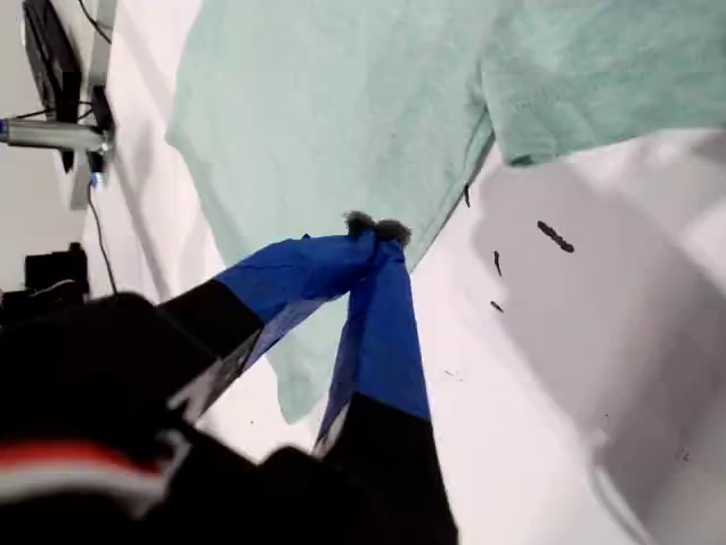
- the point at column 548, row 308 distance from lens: 0.19 metres.
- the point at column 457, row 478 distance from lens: 0.23 metres.
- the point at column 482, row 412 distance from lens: 0.22 metres.
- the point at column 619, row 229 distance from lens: 0.17 metres.
